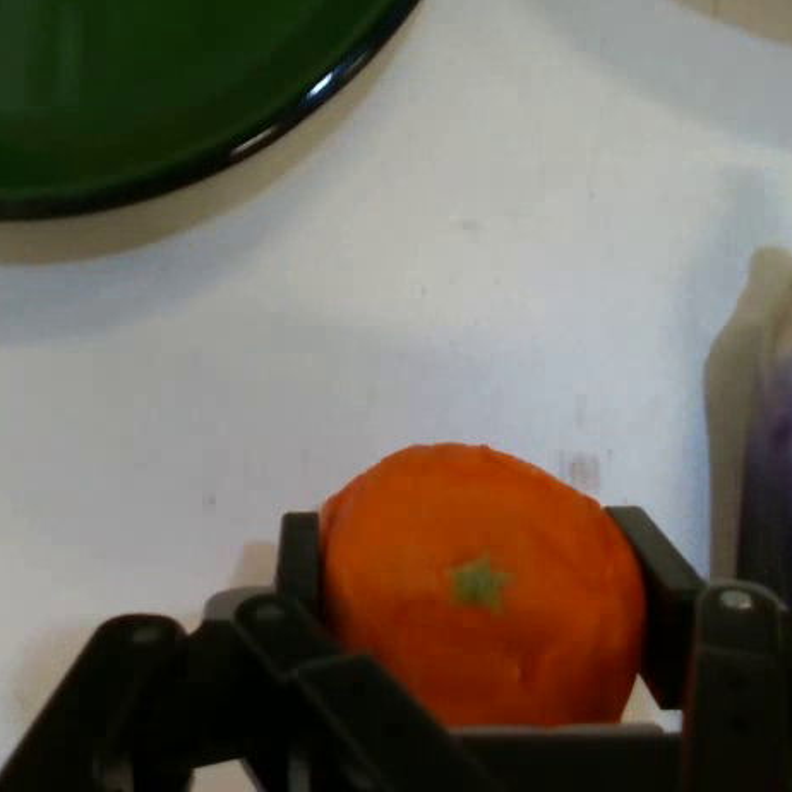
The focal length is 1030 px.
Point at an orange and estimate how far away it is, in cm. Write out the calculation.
Pixel: (486, 582)
Opposite edges: (325, 587), (642, 582)
Span in pixels = sqrt((642 - 325)**2 + (587 - 582)**2) = 317 px
Physical span ~ 4.6 cm
Distance = focal length * physical span / span in pixels = 1030 * 4.6 / 317 = 14.9 cm
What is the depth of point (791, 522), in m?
0.221
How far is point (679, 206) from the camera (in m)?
0.250
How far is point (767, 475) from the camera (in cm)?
22.7
